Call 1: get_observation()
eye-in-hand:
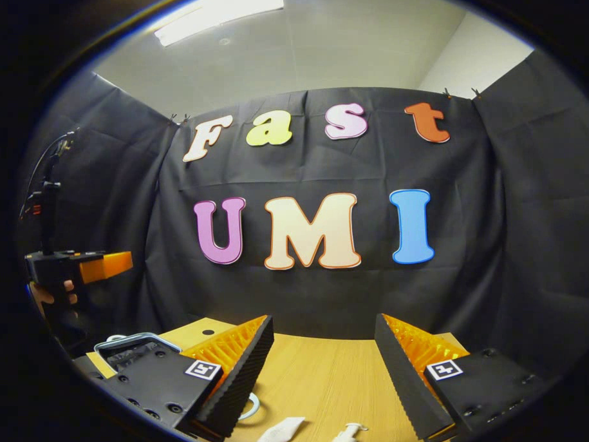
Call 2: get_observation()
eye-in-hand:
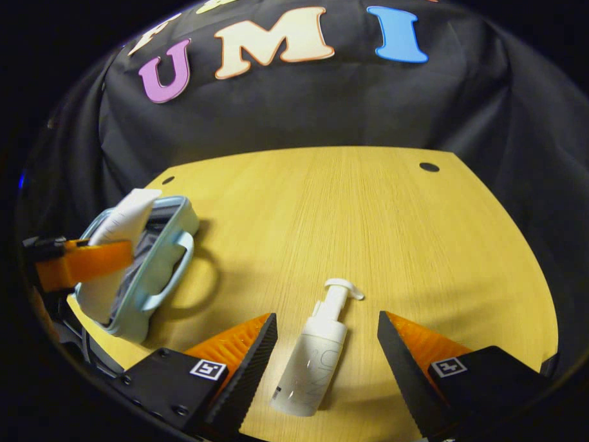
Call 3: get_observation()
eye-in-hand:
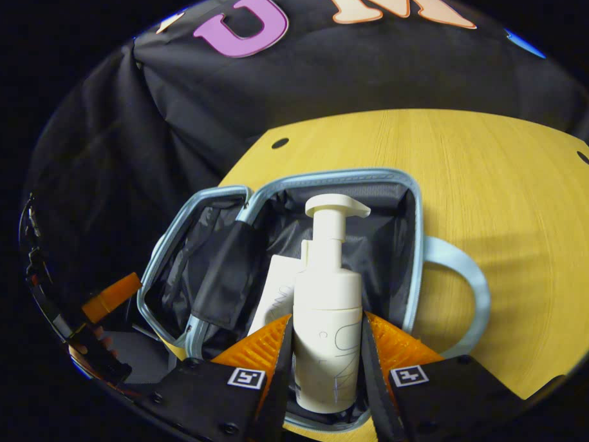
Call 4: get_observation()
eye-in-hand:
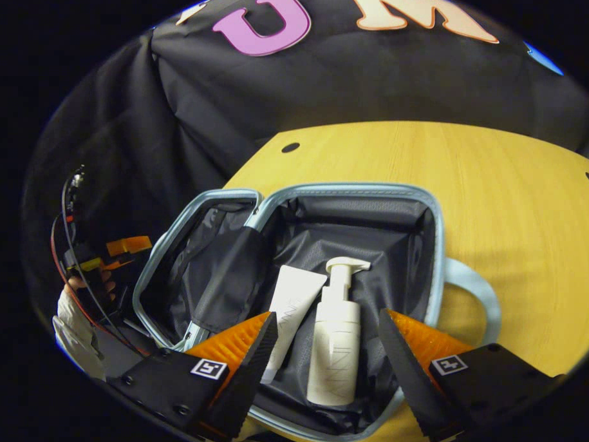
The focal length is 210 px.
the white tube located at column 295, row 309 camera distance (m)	0.20
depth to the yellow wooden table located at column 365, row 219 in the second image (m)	0.33
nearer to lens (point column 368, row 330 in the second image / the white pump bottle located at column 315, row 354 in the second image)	white pump bottle located at column 315, row 354 in the second image
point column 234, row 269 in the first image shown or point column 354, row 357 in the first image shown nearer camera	point column 354, row 357 in the first image shown
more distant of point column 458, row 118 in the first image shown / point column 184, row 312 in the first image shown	point column 184, row 312 in the first image shown
